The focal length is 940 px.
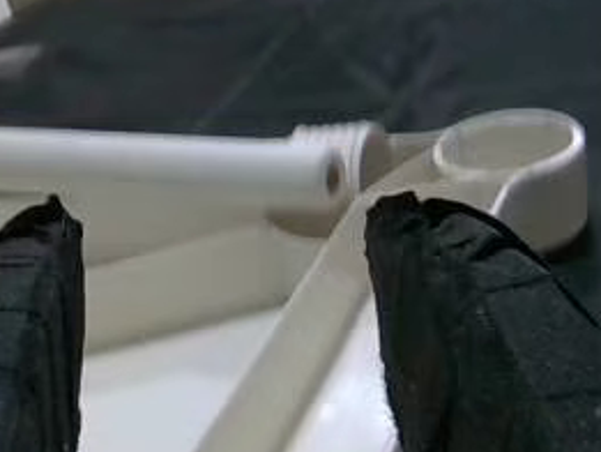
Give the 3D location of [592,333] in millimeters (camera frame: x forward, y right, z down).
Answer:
(79, 22, 8)

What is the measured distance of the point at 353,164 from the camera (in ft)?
1.147

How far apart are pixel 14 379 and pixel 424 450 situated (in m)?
0.041

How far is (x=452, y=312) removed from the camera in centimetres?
8.4

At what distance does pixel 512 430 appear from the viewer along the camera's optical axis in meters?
0.073

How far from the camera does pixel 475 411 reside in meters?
0.080

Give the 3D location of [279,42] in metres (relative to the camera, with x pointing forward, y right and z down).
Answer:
(0.678, -0.016, -0.134)

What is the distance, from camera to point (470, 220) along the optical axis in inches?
3.70

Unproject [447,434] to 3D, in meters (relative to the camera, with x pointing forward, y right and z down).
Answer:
(0.086, 0.012, 0.018)

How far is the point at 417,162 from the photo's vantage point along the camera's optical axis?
0.357 meters

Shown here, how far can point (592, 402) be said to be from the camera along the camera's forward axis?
2.86 inches

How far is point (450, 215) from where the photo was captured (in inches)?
3.77

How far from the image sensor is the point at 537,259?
0.089m
